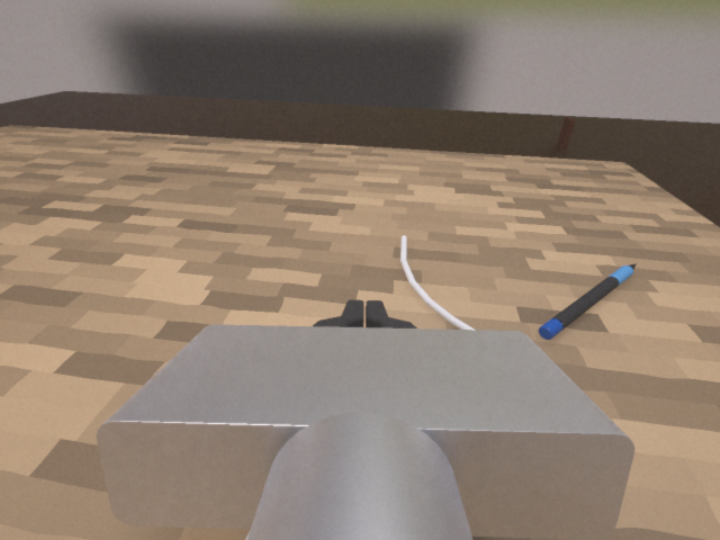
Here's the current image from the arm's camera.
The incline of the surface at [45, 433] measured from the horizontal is 0 degrees.
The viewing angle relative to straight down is 55 degrees.
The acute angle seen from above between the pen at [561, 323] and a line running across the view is 37 degrees.
